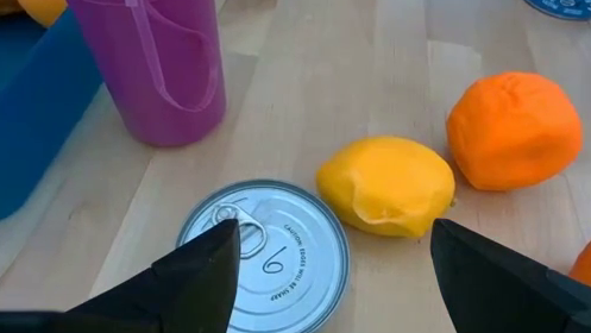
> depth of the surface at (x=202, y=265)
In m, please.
0.076 m from the camera.
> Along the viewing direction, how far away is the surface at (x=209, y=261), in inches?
Approximately 3.1 in.
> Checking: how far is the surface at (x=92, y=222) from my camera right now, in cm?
The depth is 22.6 cm.
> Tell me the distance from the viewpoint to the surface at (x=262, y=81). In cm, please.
I'd say 30.2 cm.
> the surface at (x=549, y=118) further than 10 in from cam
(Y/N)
N
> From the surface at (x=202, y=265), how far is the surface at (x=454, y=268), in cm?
It's about 5.9 cm.
